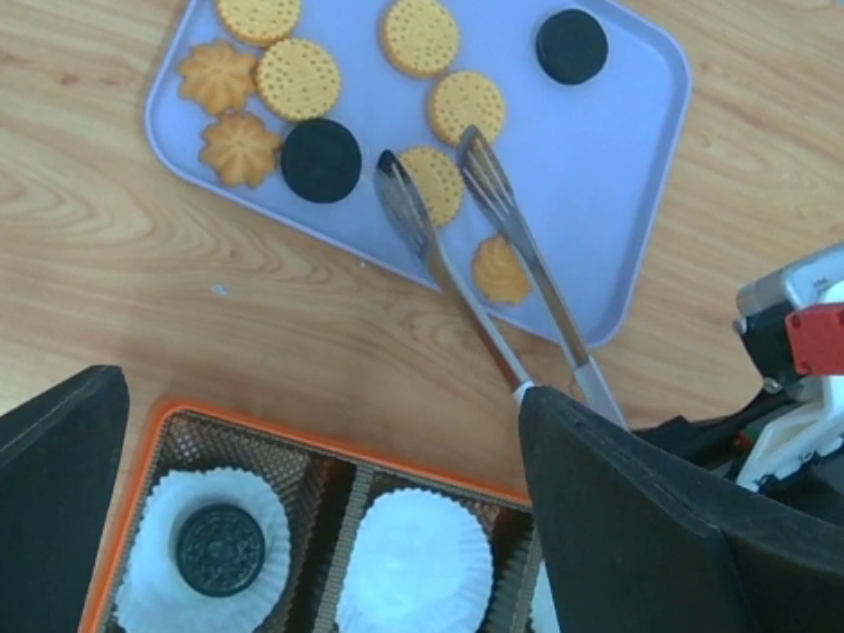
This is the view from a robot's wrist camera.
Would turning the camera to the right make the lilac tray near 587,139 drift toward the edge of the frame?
no
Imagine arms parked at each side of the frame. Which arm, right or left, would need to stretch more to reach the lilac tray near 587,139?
left
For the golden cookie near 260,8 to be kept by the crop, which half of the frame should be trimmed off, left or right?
right
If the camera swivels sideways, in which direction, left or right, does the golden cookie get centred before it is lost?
left
